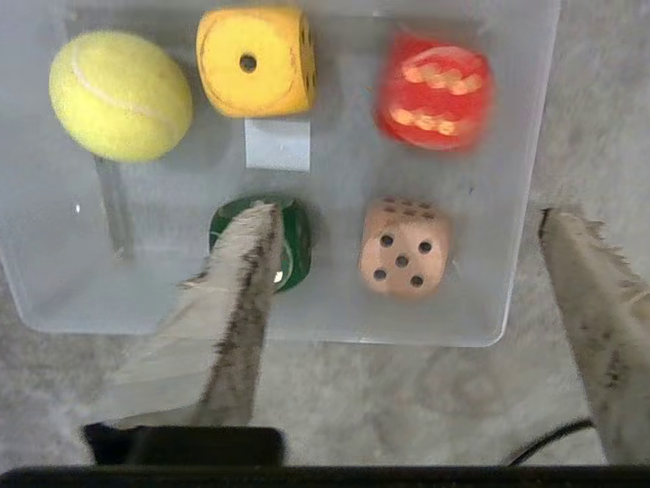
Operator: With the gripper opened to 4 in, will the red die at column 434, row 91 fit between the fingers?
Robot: yes
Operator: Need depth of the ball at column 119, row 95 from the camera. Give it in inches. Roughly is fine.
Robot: 9 in
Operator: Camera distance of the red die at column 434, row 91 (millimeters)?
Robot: 224 mm
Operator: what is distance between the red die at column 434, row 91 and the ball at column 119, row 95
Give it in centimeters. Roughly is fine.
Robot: 16 cm
